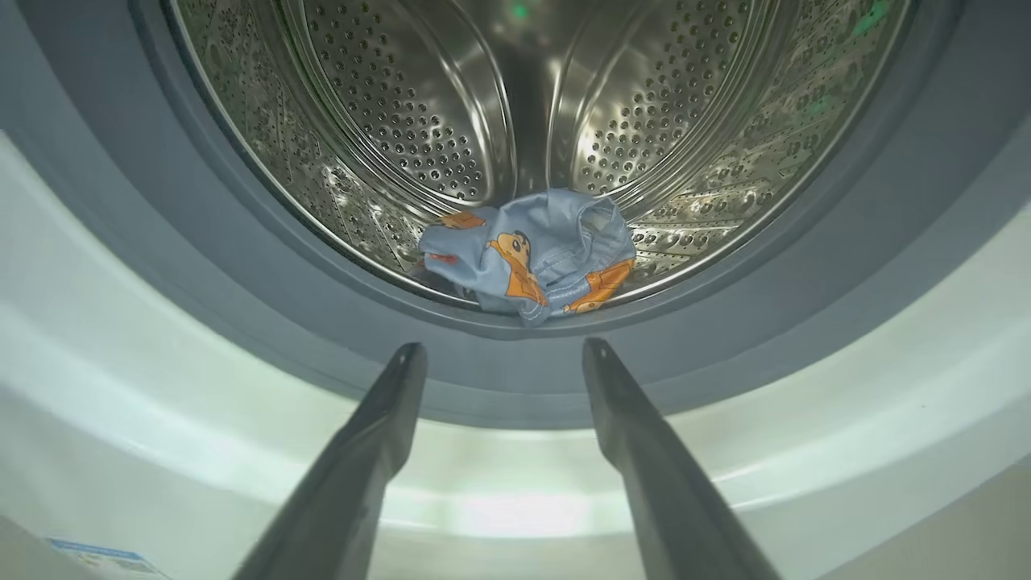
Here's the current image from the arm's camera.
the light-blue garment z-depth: 228 millimetres
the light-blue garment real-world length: 108 millimetres
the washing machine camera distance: 148 millimetres
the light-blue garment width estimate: 74 millimetres
